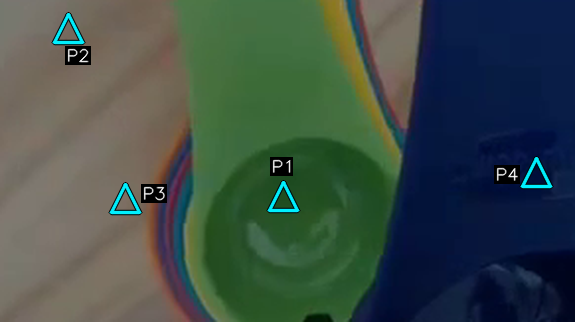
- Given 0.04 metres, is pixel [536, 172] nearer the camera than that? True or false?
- False
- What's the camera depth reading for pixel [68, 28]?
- 0.216 metres
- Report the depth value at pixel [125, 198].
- 0.226 metres
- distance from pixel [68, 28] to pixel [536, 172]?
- 0.170 metres
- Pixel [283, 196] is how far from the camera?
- 0.203 metres
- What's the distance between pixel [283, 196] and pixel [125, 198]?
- 0.061 metres
